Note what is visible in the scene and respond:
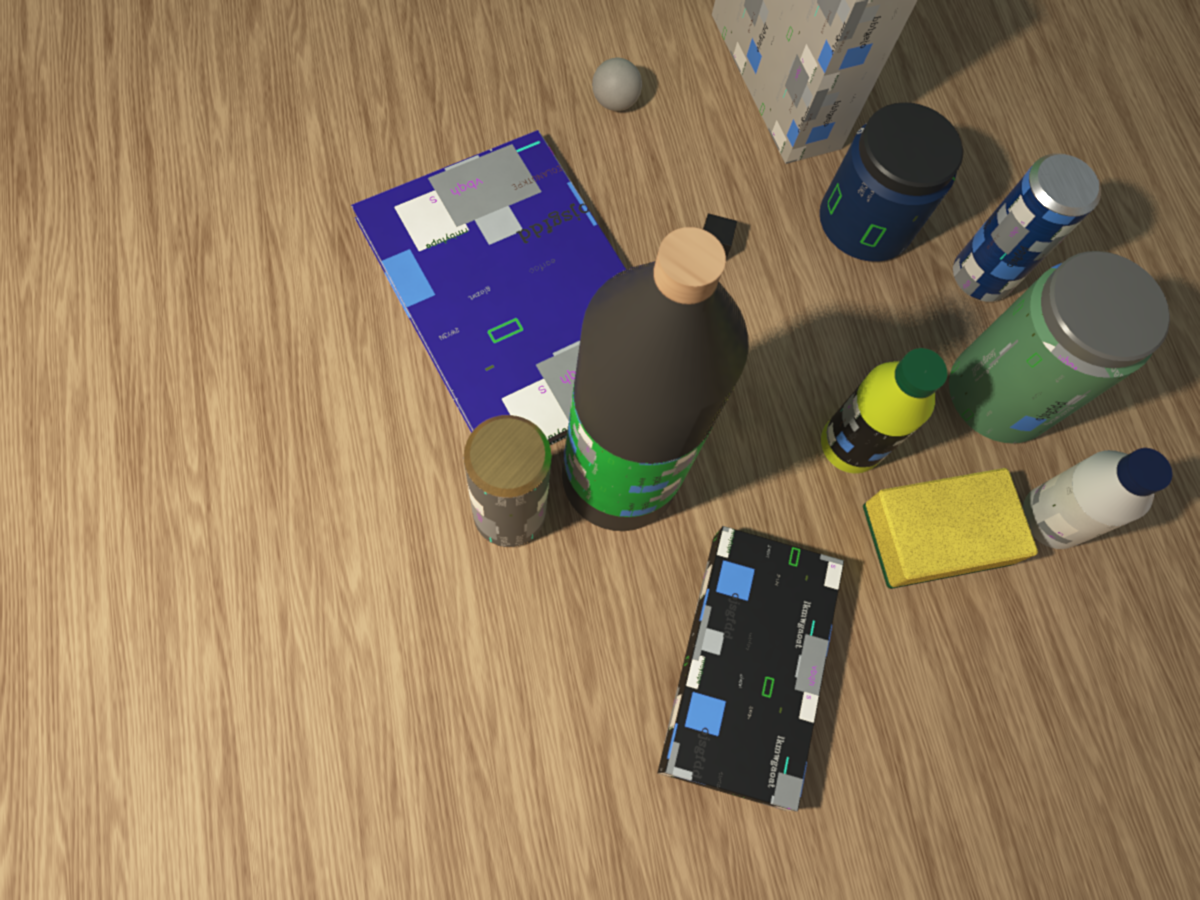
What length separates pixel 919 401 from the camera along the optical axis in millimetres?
612

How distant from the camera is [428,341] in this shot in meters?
0.71

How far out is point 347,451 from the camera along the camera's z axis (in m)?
0.69

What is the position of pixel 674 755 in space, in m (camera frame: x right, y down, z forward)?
(0.048, 0.198, 0.605)

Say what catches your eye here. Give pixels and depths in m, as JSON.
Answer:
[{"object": "sponge", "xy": [948, 528], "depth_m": 0.672}, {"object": "bottle", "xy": [1096, 496], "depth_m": 0.637}]

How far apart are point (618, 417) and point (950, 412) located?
0.37 metres

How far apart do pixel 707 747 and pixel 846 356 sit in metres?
0.33

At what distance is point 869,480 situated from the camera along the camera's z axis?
28.35 inches

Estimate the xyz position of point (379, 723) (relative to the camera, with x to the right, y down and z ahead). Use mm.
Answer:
(-149, 185, 631)

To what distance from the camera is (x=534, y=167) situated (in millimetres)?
769

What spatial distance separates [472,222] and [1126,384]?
0.55 meters

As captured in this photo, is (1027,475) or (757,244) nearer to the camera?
(1027,475)

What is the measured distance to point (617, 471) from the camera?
22.31 inches

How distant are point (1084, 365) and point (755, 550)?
24.8 centimetres

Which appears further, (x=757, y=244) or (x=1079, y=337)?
(x=757, y=244)

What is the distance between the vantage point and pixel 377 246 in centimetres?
73.2

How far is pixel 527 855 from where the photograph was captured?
2.004 ft

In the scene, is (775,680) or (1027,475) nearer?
(775,680)
